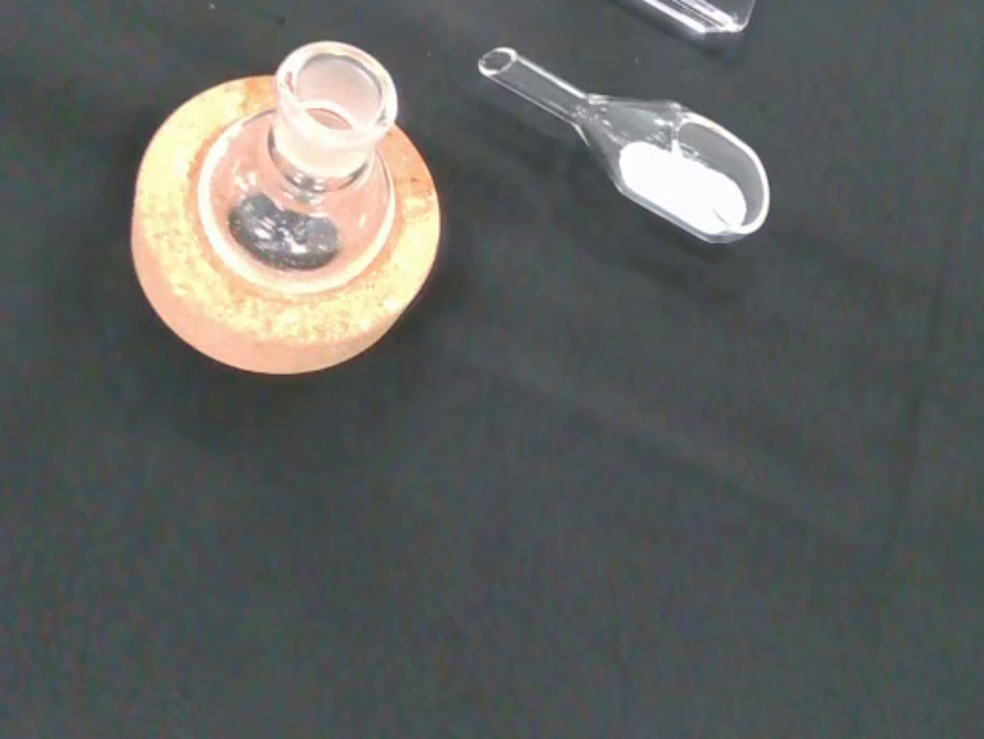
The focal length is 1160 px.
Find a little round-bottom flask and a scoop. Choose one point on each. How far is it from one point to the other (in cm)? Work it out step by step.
Little round-bottom flask: at (287, 217), depth ≈ 30.0 cm
Scoop: at (688, 170), depth ≈ 38.8 cm
Difference across the image ≈ 11.3 cm
Depth difference = 38.8 − 30.0 = 8.8 cm
Straight-line distance = √(difference across the image² + depth difference²) = √(11.3² + 8.8²) = 14.3 cm
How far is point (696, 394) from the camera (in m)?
0.376
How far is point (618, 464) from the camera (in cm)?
35.6
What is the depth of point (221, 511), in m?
0.306
